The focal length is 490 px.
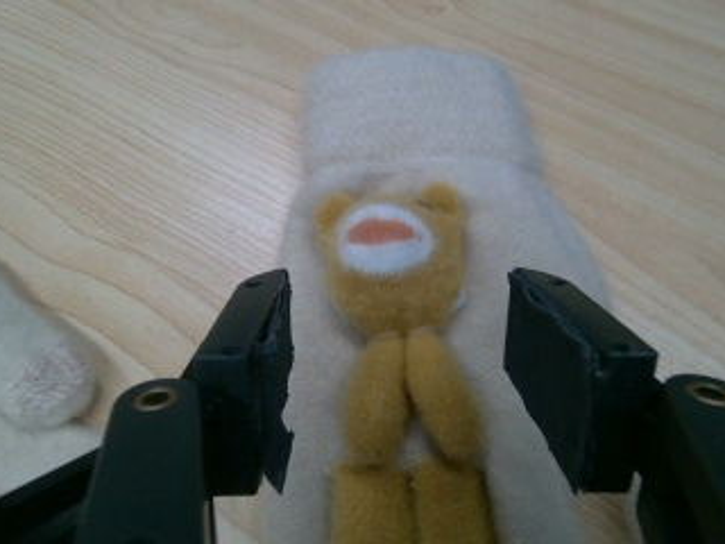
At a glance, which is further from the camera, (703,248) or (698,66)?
(698,66)

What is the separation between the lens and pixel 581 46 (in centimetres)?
20.2

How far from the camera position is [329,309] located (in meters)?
0.14

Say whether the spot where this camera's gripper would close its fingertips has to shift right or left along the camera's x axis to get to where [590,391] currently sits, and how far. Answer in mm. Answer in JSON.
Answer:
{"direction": "right", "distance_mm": 25}

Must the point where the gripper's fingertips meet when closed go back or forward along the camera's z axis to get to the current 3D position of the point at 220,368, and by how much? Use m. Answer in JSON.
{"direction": "back", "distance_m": 0.045}

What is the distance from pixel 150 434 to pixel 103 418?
0.09m

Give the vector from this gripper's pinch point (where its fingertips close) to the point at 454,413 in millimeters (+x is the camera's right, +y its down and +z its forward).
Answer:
(14, 27, 4)

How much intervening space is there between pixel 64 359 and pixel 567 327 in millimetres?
125

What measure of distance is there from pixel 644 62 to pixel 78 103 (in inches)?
8.89

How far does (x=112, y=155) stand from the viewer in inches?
7.02

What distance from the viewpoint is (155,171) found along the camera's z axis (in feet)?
0.57

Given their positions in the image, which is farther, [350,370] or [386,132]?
[386,132]

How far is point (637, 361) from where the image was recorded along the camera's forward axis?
67 mm

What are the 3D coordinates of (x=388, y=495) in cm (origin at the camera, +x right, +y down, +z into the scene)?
(0.6, 5.1, 11.3)

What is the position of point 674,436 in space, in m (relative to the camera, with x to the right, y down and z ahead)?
(0.038, 0.020, 0.060)

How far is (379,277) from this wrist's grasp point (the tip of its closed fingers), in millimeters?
12

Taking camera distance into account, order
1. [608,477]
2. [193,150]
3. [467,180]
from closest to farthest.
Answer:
[608,477] < [467,180] < [193,150]

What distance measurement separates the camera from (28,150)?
18.0 cm

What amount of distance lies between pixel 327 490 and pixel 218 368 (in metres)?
0.07

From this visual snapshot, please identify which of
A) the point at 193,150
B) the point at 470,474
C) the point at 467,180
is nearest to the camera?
the point at 470,474

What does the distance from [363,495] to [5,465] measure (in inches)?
3.52

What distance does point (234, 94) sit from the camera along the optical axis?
0.19 meters

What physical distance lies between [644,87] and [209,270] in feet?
0.58

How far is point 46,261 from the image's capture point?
15.7 centimetres

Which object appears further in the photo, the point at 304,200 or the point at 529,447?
the point at 304,200

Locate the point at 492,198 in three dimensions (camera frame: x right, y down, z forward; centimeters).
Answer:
(3.9, -2.2, 14.8)

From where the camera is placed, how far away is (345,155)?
0.508 ft
